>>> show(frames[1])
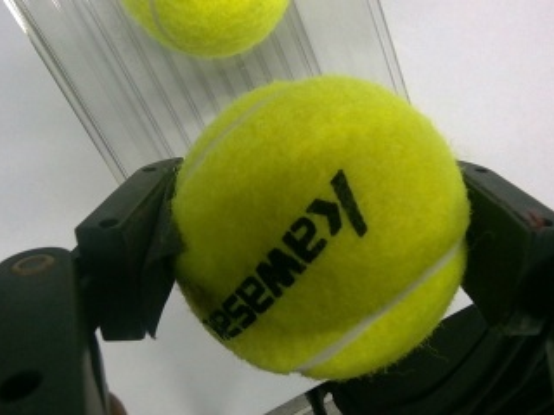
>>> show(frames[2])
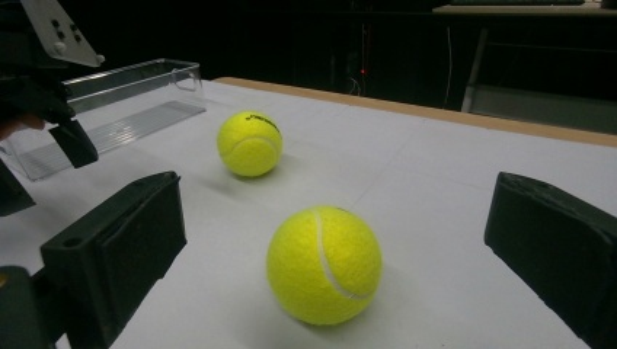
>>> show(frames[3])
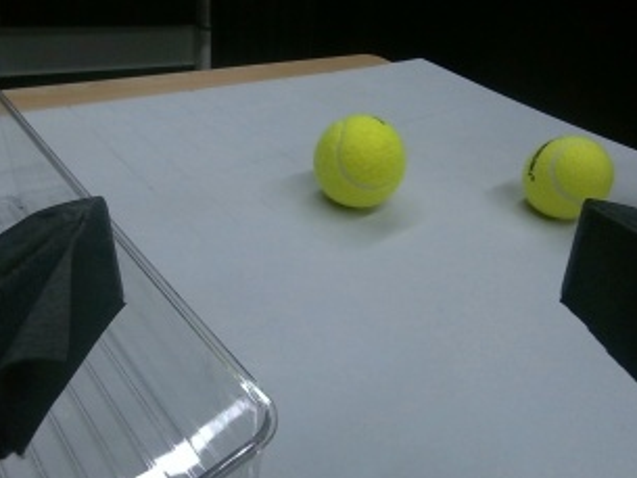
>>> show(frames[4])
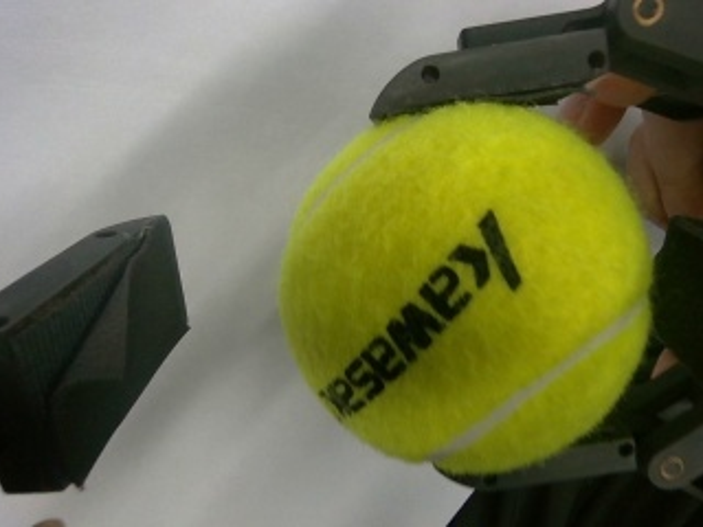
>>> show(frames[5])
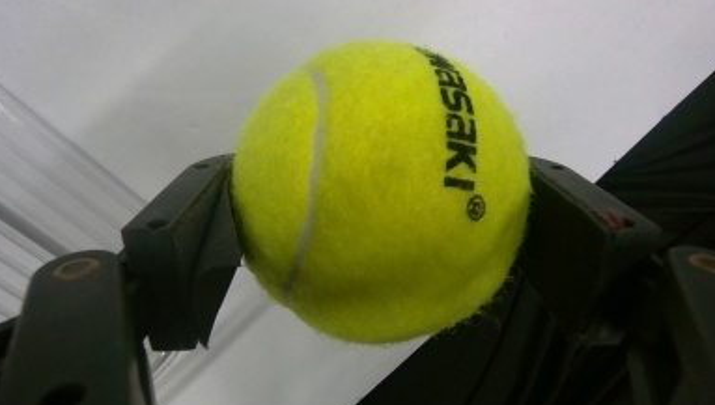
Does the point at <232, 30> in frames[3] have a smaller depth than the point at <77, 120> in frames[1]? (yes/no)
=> No.
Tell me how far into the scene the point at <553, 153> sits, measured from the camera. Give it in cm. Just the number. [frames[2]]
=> 35.0
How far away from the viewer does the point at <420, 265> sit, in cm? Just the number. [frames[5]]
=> 6.4
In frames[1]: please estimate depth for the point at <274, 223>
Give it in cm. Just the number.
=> 6.5
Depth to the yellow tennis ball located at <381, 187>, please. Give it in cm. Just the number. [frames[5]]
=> 6.0
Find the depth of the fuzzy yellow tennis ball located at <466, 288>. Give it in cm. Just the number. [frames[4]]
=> 6.3
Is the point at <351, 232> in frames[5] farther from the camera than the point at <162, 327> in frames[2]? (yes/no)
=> No.
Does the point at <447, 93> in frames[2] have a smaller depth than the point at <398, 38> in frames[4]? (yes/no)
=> No.
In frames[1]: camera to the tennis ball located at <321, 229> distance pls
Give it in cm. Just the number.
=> 6.3
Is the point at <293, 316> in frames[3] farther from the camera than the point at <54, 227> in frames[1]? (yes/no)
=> Yes.
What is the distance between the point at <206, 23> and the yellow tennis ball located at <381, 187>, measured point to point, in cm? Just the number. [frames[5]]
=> 14.6
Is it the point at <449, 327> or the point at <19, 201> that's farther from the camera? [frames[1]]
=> point at <449, 327>
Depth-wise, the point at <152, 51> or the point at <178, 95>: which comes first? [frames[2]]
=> point at <178, 95>
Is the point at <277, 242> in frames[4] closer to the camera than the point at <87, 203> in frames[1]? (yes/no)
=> Yes.
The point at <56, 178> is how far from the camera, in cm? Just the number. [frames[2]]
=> 34.4
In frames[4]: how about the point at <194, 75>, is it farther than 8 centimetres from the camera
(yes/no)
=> Yes.
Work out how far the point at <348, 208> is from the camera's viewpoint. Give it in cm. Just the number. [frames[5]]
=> 6.1
